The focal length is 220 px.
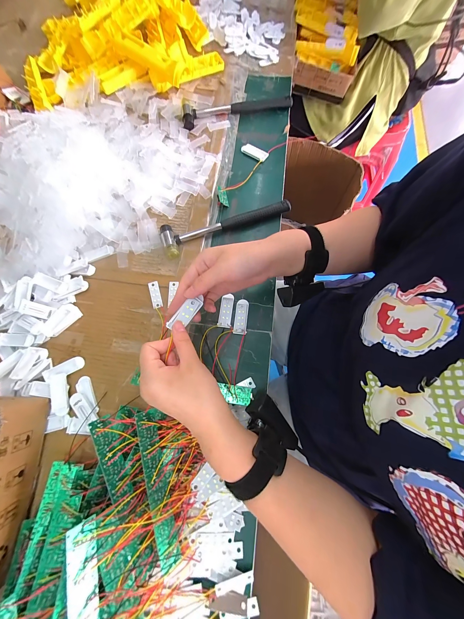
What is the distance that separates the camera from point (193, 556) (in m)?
0.268

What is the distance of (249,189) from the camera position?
1.434 feet

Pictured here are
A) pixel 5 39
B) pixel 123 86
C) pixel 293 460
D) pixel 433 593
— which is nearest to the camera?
pixel 433 593

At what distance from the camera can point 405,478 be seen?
175 mm

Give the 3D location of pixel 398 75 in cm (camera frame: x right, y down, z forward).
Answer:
(45.6, -64.0, 61.0)

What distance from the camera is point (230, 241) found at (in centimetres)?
41.8

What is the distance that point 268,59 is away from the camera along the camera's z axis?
0.534 m

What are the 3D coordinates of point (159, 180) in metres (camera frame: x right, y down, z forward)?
(-0.139, -0.246, 0.426)

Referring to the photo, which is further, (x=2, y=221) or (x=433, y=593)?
(x=2, y=221)

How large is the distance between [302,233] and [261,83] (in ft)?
1.618

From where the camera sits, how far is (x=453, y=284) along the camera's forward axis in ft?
0.564

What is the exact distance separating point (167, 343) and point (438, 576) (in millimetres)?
290

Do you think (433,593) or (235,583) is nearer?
(433,593)

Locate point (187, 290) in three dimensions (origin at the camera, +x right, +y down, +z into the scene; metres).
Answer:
(-0.054, -0.023, 0.271)

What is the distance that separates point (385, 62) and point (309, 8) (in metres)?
0.240

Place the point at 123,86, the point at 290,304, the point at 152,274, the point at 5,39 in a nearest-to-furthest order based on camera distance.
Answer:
the point at 290,304
the point at 152,274
the point at 123,86
the point at 5,39

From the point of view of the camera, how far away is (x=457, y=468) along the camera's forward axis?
15.0 centimetres

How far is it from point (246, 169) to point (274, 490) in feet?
1.702

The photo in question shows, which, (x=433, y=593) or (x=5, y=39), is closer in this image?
(x=433, y=593)

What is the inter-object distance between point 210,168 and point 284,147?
0.167 metres

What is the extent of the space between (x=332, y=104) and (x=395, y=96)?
184 mm

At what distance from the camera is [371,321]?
0.230 metres

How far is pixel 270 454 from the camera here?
0.224m
